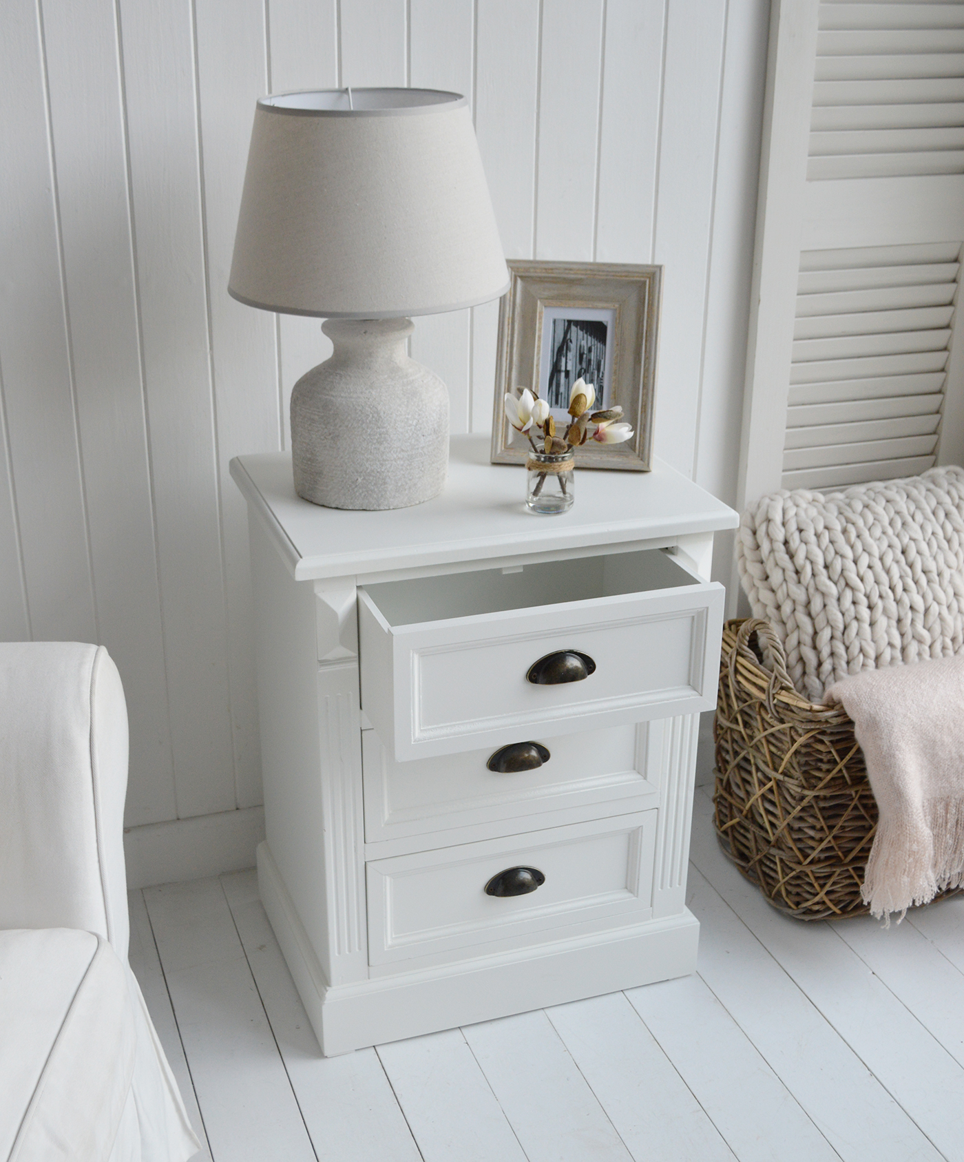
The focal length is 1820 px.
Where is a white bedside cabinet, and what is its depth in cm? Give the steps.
Location: (478, 742)
Endpoints: (431, 1031), (519, 468)
Apparent size = √((519 - 431)² + (1031 - 468)²) = 570 px
Real size ≈ 62.8 cm
Depth = focal length · real size / apparent size = 1820 · 62.8 / 570 = 200.5 cm
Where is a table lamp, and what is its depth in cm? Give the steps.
Location: (367, 273)
Endpoints: (360, 89), (374, 507)
Apparent size = √((374 - 360)² + (507 - 89)²) = 418 px
Real size ≈ 41.7 cm
Depth = focal length · real size / apparent size = 1820 · 41.7 / 418 = 181.6 cm
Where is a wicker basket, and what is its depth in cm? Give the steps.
Location: (788, 783)
Endpoints: (739, 623), (830, 916)
Apparent size = √((830 - 739)² + (916 - 623)²) = 307 px
Real size ≈ 37.4 cm
Depth = focal length · real size / apparent size = 1820 · 37.4 / 307 = 221.7 cm
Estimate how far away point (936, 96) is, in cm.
228.0
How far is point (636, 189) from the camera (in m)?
2.219
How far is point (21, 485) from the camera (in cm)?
210.5
